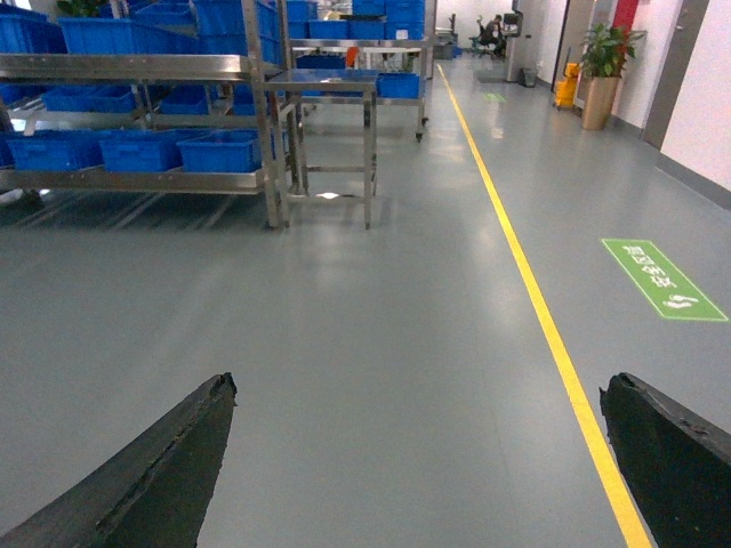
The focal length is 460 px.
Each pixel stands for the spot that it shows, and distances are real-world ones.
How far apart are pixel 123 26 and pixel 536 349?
2266 mm

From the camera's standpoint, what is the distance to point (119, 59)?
2.075 m

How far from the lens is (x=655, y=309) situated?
192.7 cm

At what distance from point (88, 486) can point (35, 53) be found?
2782 millimetres

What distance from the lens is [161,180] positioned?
2357mm

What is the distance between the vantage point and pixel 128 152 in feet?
7.736

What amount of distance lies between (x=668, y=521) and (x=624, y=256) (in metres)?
2.595

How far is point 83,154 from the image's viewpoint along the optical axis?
7.942ft

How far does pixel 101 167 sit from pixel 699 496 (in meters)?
2.885

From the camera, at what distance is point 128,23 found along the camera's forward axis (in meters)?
2.060

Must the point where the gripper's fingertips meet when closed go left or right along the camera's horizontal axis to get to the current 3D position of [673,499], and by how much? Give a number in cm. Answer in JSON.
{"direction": "right", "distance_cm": 4.4}

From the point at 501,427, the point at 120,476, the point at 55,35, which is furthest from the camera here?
the point at 55,35

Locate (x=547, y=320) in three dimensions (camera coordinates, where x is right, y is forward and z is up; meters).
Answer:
(0.700, 1.841, -0.146)

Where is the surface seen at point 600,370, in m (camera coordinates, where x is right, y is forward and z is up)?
(0.791, 1.596, -0.302)

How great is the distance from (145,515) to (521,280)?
7.146 feet

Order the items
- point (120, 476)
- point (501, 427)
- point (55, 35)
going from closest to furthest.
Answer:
point (120, 476) → point (501, 427) → point (55, 35)

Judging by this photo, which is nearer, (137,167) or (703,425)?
(703,425)

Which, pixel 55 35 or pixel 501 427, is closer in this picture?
pixel 501 427

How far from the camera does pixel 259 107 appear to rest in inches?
88.69

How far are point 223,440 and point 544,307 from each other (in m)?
1.978

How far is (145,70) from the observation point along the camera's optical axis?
2.088 m

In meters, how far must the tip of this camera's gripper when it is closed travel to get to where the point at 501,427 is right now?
1.385

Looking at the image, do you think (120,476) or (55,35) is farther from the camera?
(55,35)

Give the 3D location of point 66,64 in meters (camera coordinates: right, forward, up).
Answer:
(-1.405, 2.096, 1.009)

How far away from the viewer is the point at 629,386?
93 mm

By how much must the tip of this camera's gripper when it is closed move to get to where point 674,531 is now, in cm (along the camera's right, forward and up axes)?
(4.4, -2.1, -2.1)

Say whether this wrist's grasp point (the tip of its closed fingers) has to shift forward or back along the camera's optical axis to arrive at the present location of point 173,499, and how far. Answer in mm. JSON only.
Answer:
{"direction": "back", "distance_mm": 27}
